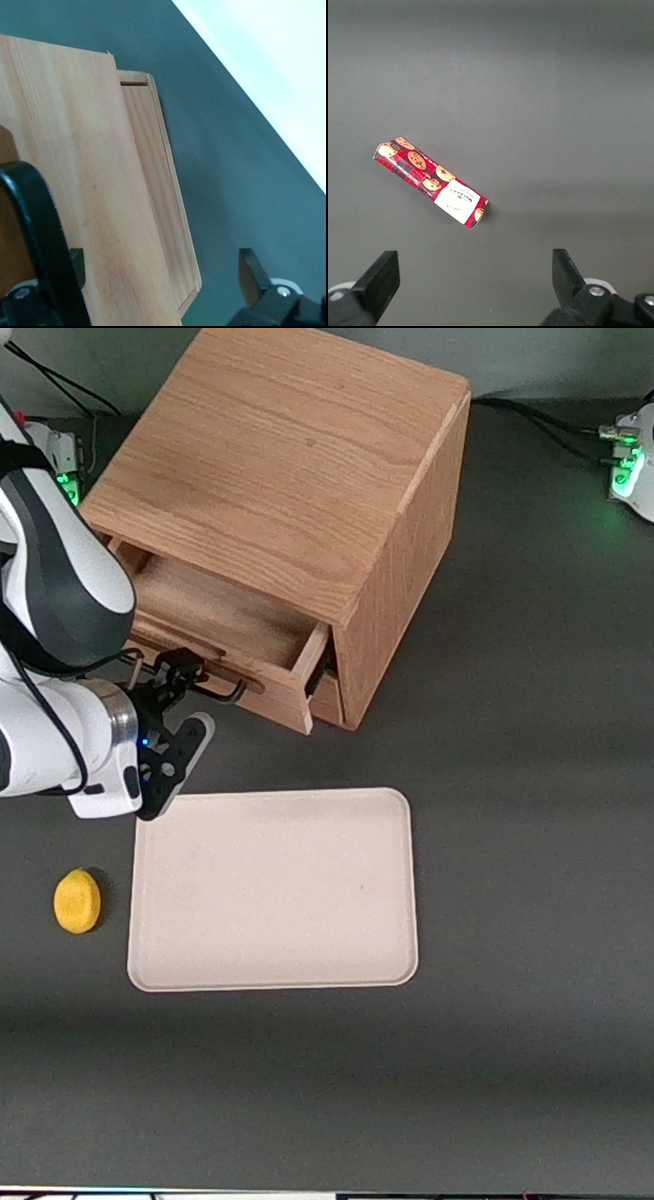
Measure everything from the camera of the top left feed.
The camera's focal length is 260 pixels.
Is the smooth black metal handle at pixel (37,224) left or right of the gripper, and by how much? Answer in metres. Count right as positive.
-0.045
